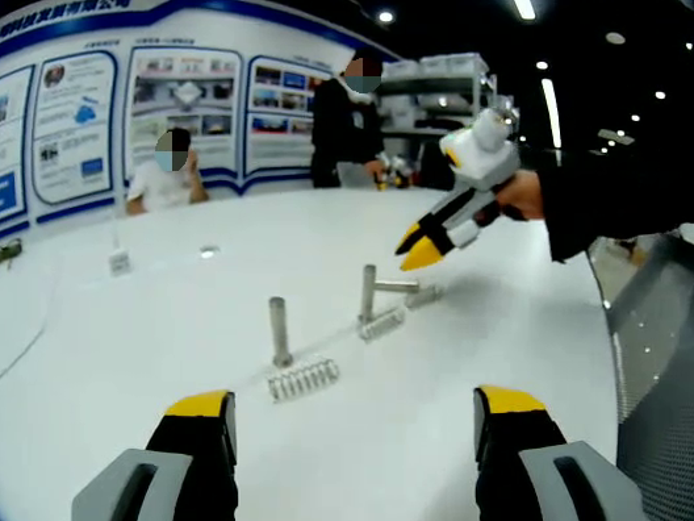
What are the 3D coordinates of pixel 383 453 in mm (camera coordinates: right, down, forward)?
(22, 117, 139)

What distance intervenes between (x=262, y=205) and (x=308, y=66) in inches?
85.02

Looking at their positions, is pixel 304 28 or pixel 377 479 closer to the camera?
pixel 377 479

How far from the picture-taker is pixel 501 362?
0.214 metres

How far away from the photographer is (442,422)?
159mm

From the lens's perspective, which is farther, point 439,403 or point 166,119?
point 166,119

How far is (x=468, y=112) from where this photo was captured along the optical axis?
10.291 feet

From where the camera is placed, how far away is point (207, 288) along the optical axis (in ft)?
1.055

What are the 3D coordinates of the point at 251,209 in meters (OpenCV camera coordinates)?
(-0.287, -0.153, 0.796)

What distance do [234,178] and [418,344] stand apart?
226.6cm

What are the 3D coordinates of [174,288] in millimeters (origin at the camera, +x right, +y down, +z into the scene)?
(-227, 37, 314)

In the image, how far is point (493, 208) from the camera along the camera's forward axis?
0.858 ft

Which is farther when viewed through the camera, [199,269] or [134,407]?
[199,269]

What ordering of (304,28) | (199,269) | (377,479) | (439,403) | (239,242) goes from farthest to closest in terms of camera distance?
(304,28)
(239,242)
(199,269)
(439,403)
(377,479)

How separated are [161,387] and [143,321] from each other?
110 millimetres

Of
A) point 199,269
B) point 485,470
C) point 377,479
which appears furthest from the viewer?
point 199,269

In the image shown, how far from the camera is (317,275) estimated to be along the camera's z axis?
1.239ft

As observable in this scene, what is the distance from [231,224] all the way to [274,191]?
6.376ft

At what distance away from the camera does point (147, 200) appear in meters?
1.367

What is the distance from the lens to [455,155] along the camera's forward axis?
0.875 ft

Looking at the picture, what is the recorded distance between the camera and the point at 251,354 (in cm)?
21.9

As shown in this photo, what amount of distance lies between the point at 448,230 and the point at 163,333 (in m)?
0.314

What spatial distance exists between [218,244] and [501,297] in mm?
482
